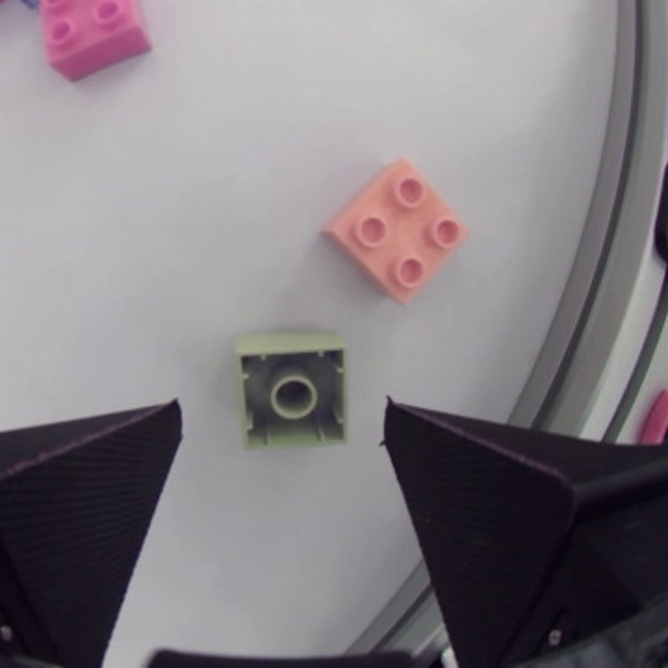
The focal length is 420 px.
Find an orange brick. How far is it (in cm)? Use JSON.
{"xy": [396, 227], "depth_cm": 11.5}
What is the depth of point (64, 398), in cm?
13.8
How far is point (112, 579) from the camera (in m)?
0.07
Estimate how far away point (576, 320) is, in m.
0.13
